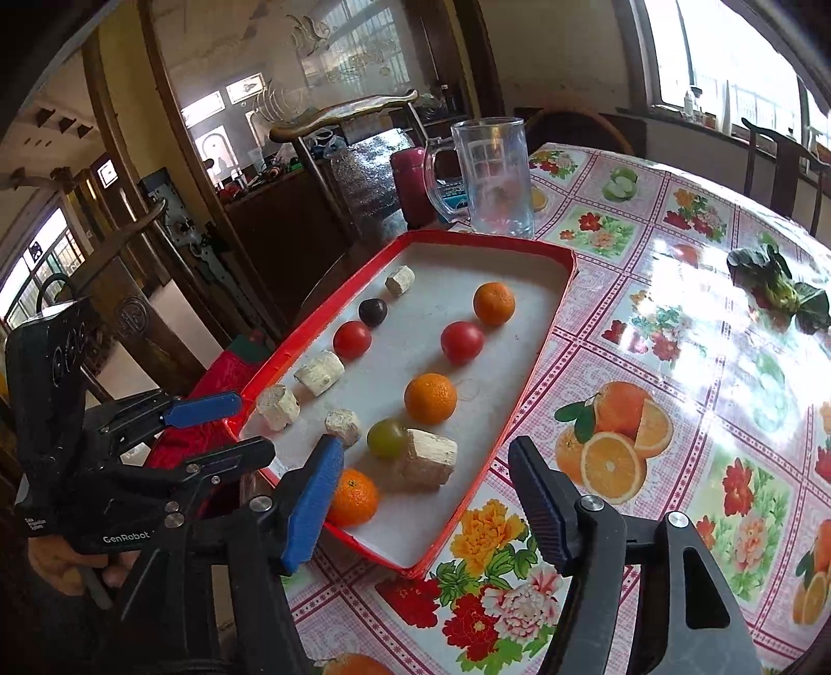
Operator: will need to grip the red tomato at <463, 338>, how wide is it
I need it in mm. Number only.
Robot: 32
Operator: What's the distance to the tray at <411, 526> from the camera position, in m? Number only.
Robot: 0.171
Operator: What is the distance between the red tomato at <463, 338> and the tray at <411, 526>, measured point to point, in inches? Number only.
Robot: 5.2
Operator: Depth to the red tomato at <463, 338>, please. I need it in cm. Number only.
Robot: 23.1
